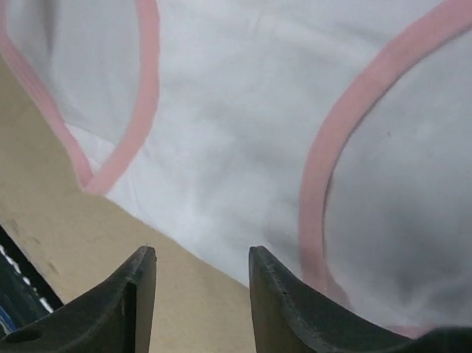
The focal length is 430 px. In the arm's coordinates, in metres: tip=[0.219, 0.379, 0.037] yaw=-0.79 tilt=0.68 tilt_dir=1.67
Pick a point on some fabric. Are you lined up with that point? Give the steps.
Fabric: at (208, 74)
Spot straight below the gripper: (236, 223)
Gap right in the image ≈ -0.011 m
Gap up in the image ≈ 0.056 m
Image right, in the arm's axes = (cos(yaw), sin(yaw)) = (cos(-0.79), sin(-0.79)) = (0.704, -0.710)
Image up, in the arm's axes = (-sin(yaw), cos(yaw)) = (0.710, 0.704)
Move = gap right · image right + gap up · image up = -0.011 · (0.704, -0.710) + 0.056 · (0.710, 0.704) = (0.032, 0.047) m
Goal = tip + move = (0.219, 0.379) + (0.032, 0.047) = (0.251, 0.426) m
Distance to move = √(0.032² + 0.047²) = 0.057 m
Lined up (within 0.02 m)? 0.057 ≥ 0.02, so no
